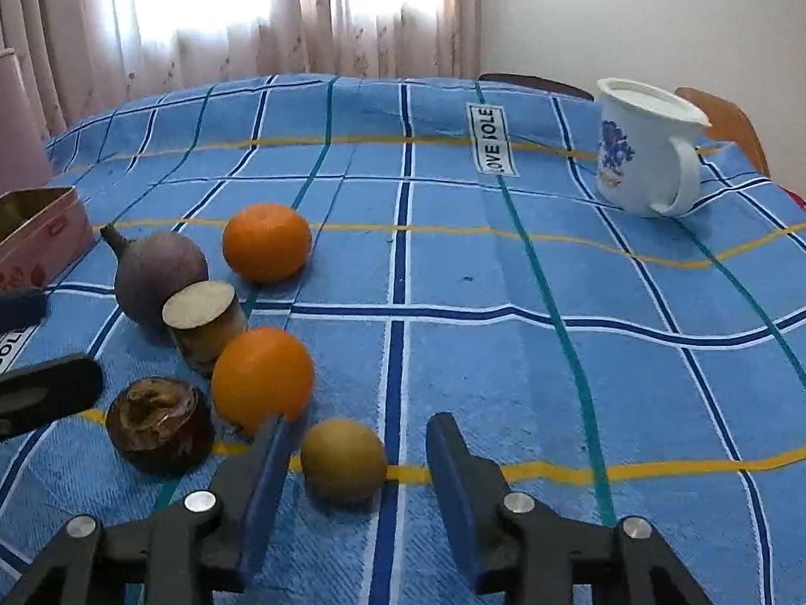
To grasp the yellow fruit, what opening width is needed?
a: 16 mm
b: 27 mm
c: 10 mm
Answer: b
Compute the depth of the yellow fruit in camera coordinates.
a: 116 mm
b: 225 mm
Answer: a
